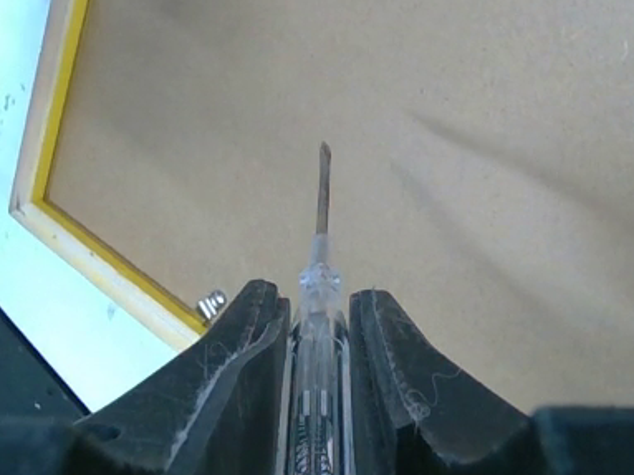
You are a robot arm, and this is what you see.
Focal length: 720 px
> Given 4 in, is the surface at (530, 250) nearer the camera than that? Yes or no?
no
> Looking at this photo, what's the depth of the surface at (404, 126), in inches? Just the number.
9.6
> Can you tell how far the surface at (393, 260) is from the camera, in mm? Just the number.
254
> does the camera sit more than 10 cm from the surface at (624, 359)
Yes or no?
yes
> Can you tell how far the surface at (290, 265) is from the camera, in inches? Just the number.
11.1
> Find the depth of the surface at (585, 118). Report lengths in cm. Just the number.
20.9
